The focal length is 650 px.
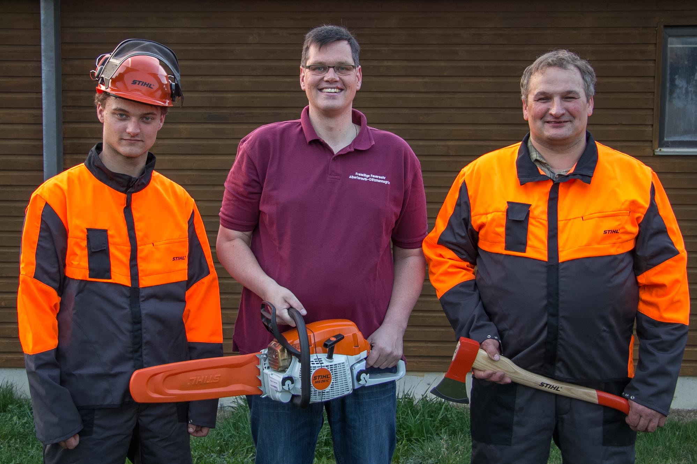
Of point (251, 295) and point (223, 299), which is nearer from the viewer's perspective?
point (251, 295)

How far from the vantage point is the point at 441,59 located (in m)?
5.29

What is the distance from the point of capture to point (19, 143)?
17.7 ft

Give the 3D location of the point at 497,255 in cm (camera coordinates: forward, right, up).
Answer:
(250, 58, -9)

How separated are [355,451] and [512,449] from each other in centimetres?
60

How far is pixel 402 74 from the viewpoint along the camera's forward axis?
5.29m

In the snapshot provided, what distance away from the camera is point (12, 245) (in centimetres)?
545

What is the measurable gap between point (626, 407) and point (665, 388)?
16 cm

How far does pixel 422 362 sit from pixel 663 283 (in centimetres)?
325

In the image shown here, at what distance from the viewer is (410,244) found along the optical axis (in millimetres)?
2734

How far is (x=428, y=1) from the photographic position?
17.1 feet

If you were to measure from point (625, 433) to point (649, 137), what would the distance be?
347cm

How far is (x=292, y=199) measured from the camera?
8.08 ft

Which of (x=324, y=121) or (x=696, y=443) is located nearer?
(x=324, y=121)

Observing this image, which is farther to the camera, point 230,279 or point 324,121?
point 230,279

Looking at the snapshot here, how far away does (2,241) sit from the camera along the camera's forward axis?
5438 millimetres

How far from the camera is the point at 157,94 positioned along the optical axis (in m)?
2.52

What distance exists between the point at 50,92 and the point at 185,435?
357cm

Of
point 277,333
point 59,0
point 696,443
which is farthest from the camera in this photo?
point 59,0

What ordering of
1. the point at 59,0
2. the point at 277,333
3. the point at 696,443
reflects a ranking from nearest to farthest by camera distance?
1. the point at 277,333
2. the point at 696,443
3. the point at 59,0

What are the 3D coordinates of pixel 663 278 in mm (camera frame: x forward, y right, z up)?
(2408, 1175, -173)

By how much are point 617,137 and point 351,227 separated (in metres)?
3.64

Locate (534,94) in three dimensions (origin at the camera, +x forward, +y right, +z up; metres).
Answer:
(2.52, 0.73, 0.54)
